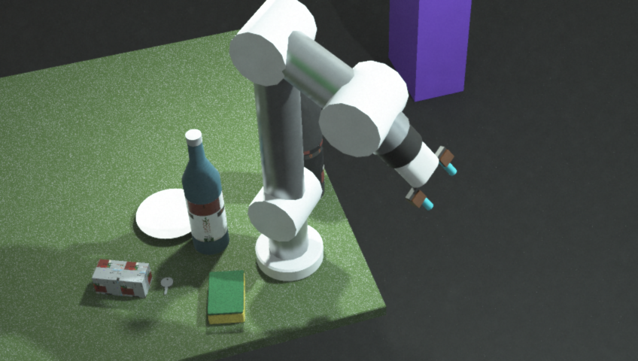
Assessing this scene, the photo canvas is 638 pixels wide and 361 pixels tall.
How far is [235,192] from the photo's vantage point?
2.122 meters

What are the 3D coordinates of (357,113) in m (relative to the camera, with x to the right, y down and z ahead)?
(0.059, -0.101, 1.452)

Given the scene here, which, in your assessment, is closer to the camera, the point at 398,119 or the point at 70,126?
the point at 398,119

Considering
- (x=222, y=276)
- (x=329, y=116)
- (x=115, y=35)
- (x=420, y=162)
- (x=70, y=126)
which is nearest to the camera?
(x=329, y=116)

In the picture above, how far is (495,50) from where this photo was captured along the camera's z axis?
357.1 centimetres

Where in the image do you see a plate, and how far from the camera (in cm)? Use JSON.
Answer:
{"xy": [164, 214], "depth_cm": 207.4}

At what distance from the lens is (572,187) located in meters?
3.038

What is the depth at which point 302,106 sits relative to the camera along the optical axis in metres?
1.916

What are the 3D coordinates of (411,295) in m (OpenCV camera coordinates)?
(0.265, 0.330, 2.750)

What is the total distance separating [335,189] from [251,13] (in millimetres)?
1061

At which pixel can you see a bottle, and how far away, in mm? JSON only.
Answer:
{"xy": [204, 199], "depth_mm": 1878}

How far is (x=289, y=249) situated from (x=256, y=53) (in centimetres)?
49.5

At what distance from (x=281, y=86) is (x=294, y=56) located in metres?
0.096

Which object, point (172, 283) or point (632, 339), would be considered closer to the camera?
point (172, 283)

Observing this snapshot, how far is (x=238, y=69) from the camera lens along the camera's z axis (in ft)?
5.233

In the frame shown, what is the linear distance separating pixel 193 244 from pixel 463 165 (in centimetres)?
135.9

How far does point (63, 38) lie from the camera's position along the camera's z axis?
3723mm

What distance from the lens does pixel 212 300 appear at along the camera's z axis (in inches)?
73.26

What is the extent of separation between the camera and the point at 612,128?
3.234 m
